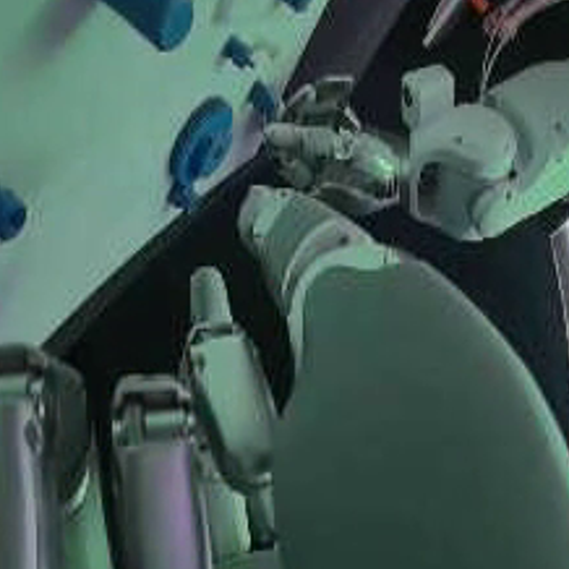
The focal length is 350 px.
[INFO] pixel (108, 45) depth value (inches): 4.8
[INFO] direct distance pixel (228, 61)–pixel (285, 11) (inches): 2.1
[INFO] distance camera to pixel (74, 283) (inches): 8.5
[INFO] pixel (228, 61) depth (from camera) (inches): 9.1
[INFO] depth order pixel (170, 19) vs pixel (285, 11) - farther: pixel (285, 11)
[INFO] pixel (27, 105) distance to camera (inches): 3.9
